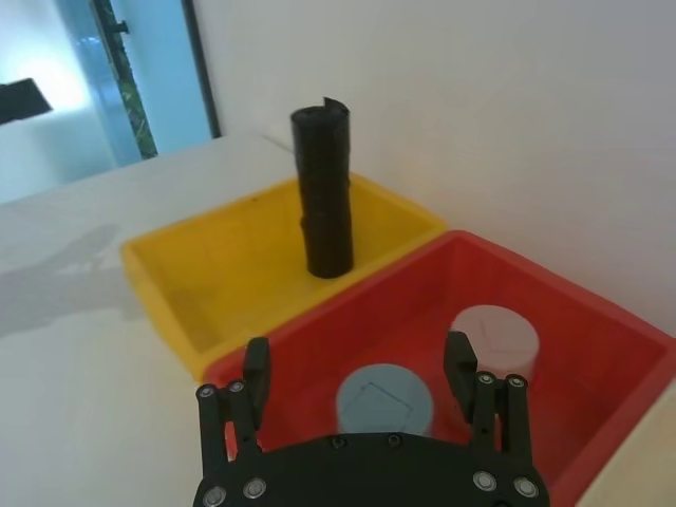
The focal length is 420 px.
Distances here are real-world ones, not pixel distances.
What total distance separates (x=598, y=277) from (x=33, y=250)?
0.590 meters

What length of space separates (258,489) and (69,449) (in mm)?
268

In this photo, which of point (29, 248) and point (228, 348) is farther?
point (29, 248)

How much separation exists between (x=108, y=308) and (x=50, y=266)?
12.2cm

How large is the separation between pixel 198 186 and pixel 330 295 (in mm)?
360

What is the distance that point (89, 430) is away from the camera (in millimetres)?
302

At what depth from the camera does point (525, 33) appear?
30.8cm

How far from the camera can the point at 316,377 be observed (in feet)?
1.010

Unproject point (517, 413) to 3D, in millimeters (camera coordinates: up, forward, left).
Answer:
(-53, 137, -59)

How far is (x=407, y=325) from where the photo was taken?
0.354 meters

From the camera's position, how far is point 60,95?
1.383 meters

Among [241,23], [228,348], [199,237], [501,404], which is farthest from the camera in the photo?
[241,23]

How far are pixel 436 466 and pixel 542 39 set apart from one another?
31.3 centimetres

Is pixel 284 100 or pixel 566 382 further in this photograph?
pixel 284 100

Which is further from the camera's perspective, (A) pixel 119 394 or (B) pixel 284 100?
(B) pixel 284 100

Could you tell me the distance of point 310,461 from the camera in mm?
110

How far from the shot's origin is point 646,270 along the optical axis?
0.303m

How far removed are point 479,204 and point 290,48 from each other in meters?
0.332

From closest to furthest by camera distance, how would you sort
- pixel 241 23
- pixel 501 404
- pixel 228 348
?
pixel 501 404, pixel 228 348, pixel 241 23

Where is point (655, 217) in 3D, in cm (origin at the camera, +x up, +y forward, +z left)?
(2.6, 28.7, -22.0)

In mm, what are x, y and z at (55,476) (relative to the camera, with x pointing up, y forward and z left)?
(-150, 277, 191)

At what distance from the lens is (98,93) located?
1.425 meters

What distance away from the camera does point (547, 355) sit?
32.1 cm
